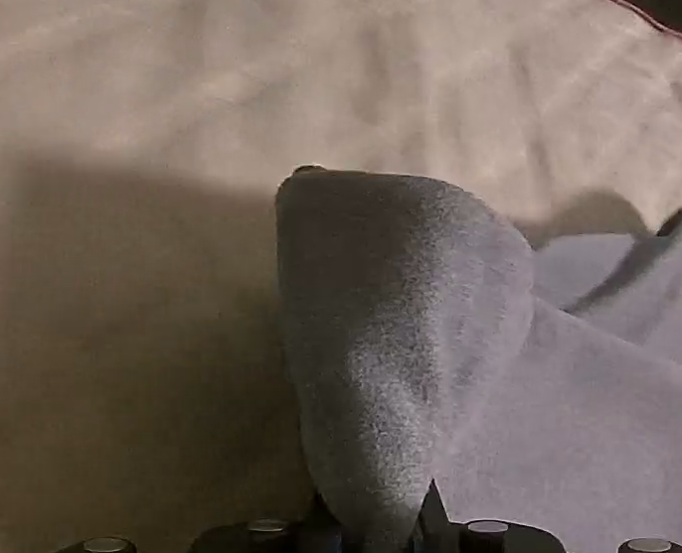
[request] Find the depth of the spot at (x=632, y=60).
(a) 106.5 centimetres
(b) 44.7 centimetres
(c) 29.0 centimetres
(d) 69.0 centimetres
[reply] b
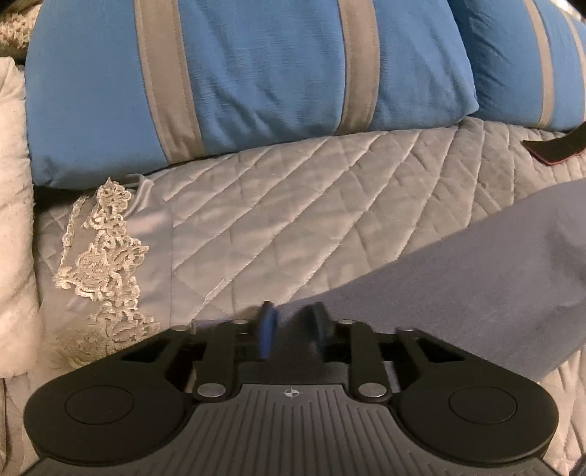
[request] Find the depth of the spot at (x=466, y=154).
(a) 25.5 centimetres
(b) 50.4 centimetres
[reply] a
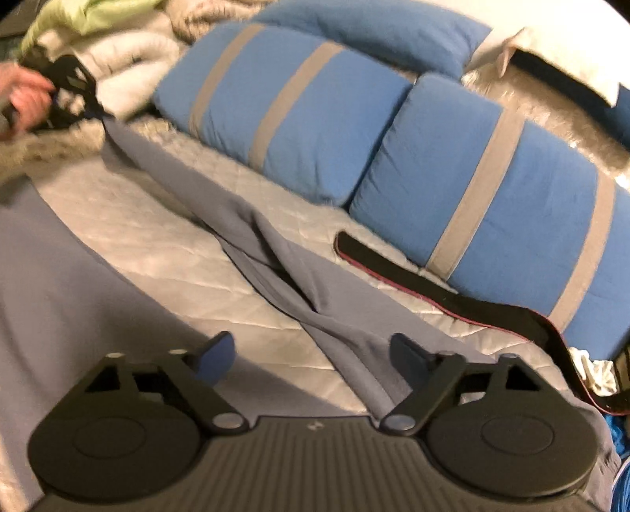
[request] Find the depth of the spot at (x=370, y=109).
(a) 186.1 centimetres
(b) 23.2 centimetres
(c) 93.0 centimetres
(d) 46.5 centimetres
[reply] d
